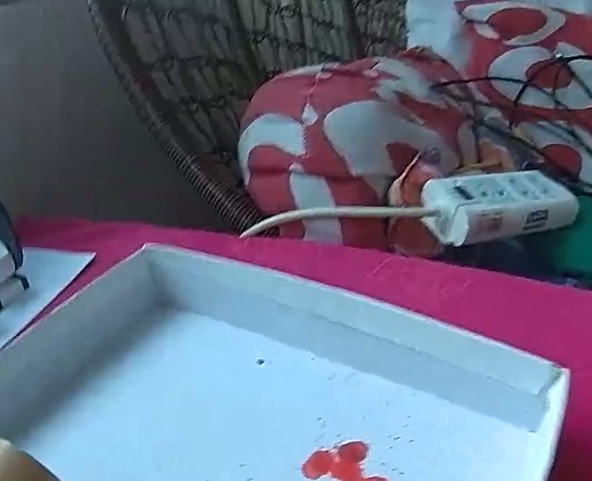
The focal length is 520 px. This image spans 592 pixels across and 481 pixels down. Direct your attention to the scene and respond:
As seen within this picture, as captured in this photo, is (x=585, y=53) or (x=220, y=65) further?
(x=585, y=53)

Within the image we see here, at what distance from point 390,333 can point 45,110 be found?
50.8 cm

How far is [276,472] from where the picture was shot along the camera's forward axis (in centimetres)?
21.2

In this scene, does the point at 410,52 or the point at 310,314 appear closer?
the point at 310,314

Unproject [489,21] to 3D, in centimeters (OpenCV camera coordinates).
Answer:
(26.6, -31.3, 64.6)

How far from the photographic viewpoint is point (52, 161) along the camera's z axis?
0.577 meters

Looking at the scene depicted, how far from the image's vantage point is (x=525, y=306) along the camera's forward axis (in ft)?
0.984

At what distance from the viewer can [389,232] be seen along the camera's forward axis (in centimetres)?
39.0

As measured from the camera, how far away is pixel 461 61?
2.191 feet

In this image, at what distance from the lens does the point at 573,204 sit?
0.386 metres

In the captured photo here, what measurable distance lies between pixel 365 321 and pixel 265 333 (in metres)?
0.067

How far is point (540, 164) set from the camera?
23.50 inches

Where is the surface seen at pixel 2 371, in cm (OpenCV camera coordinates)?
(-15.8, 6.5, 24.4)

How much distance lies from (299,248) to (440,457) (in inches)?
7.75

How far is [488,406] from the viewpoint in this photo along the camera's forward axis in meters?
0.227

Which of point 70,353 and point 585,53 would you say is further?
point 585,53

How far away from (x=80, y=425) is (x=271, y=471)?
10.9cm

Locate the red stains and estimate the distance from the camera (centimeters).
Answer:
(345,474), 20.7 centimeters
